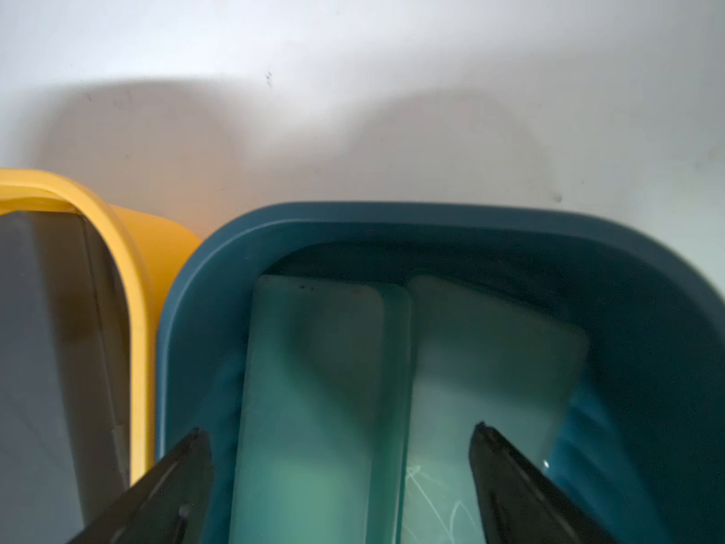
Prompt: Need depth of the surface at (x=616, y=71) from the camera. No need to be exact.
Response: I'd say 14 centimeters.

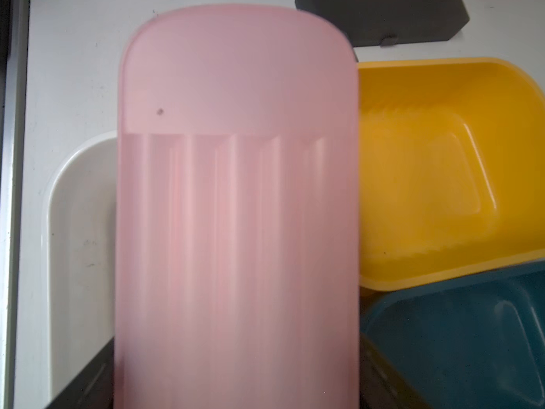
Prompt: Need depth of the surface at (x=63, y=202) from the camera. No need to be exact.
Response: I'd say 14 centimeters.

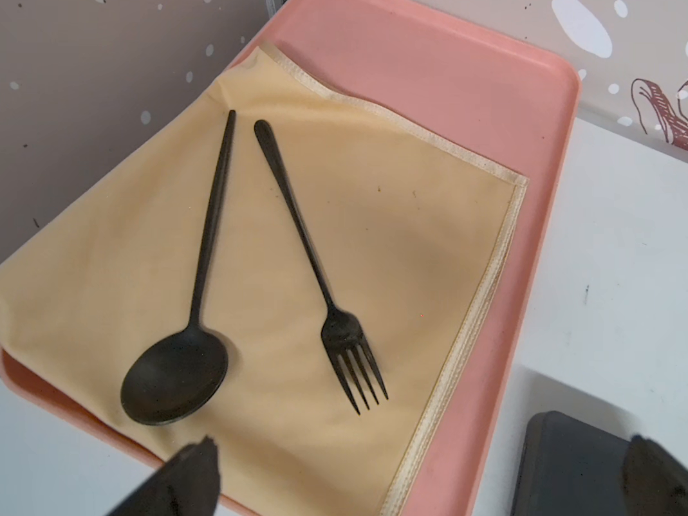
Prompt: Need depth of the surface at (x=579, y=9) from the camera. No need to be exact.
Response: I'd say 31 centimeters.

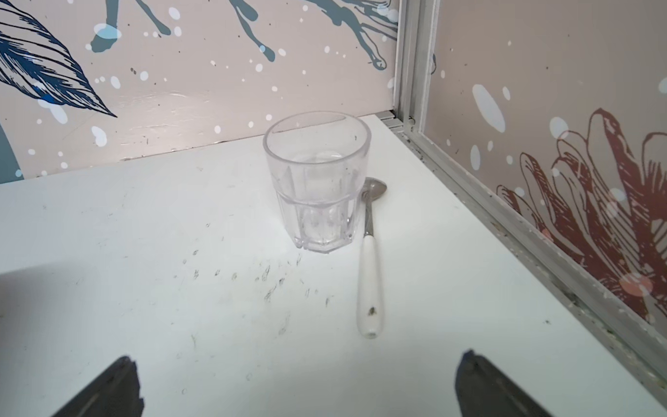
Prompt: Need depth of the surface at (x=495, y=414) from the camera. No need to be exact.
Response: I'd say 8 centimeters.

